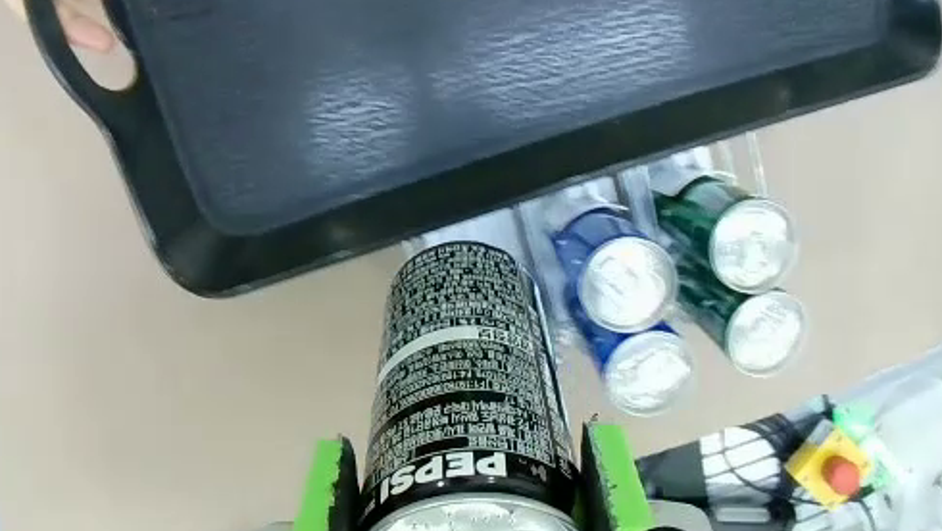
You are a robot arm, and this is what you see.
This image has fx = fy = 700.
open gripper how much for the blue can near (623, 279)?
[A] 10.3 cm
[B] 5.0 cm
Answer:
B
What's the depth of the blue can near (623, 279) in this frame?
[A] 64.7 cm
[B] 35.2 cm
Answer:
B
